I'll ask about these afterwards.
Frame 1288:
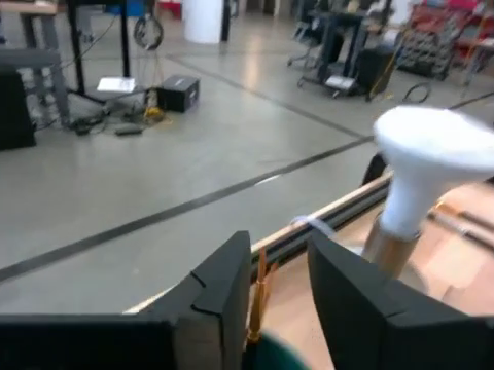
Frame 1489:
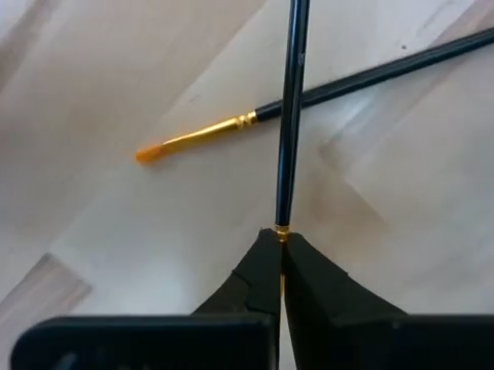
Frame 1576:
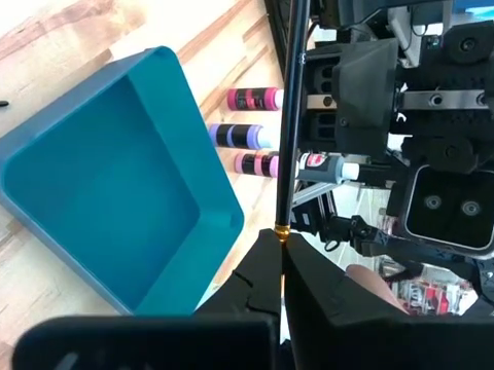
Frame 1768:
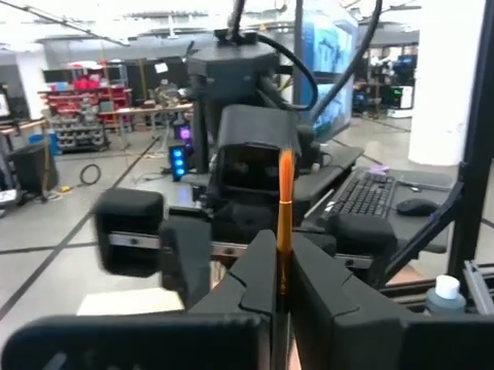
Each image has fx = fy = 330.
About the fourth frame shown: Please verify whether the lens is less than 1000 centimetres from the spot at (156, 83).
Yes.
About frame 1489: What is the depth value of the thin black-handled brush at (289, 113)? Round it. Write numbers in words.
Ten centimetres.
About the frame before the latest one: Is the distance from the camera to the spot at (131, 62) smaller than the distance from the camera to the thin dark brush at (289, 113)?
No.
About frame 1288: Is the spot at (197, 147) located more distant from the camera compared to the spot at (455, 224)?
Yes.
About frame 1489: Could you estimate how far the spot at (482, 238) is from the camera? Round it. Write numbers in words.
Twelve centimetres.
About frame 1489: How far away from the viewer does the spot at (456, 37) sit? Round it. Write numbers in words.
Ten centimetres.
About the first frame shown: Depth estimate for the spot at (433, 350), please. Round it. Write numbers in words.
Four centimetres.
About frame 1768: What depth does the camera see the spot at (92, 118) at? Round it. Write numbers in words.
Five hundred fifty-five centimetres.
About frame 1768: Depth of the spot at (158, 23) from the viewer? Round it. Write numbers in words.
Five hundred nineteen centimetres.
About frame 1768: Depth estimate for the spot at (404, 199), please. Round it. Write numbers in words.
One hundred centimetres.
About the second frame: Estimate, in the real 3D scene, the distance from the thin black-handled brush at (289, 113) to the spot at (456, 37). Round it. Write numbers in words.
Six centimetres.
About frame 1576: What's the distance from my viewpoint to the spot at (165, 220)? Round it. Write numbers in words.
Forty-two centimetres.
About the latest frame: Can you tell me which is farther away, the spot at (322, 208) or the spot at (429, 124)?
The spot at (429, 124).
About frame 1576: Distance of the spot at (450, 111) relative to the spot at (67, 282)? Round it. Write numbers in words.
Thirty-four centimetres.
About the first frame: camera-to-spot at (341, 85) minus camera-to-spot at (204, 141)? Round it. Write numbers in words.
One hundred forty-seven centimetres.
